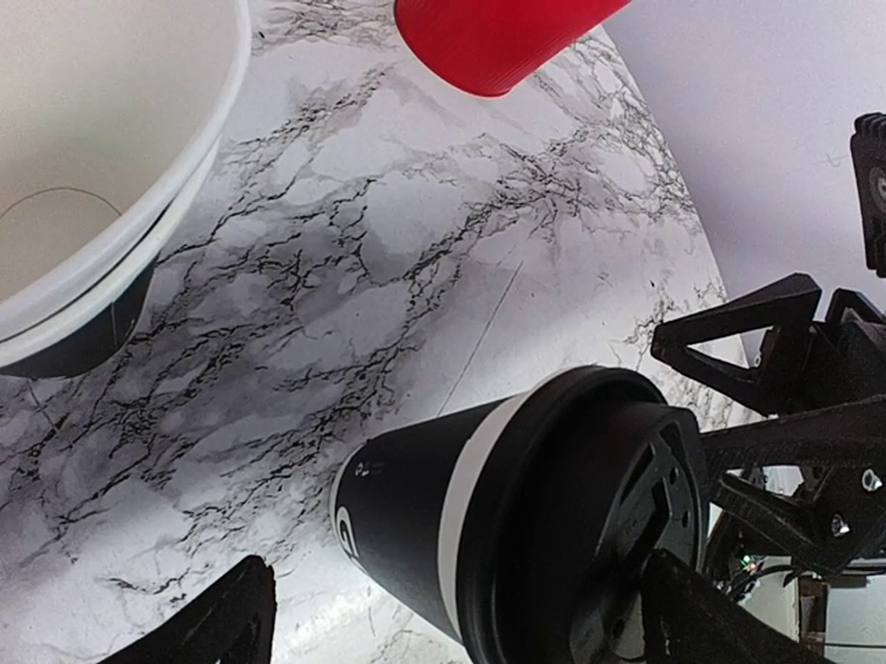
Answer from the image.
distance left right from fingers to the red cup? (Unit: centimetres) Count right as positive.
+1.6

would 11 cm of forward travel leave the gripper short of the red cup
yes

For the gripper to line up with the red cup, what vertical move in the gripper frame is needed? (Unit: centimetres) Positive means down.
-14.7

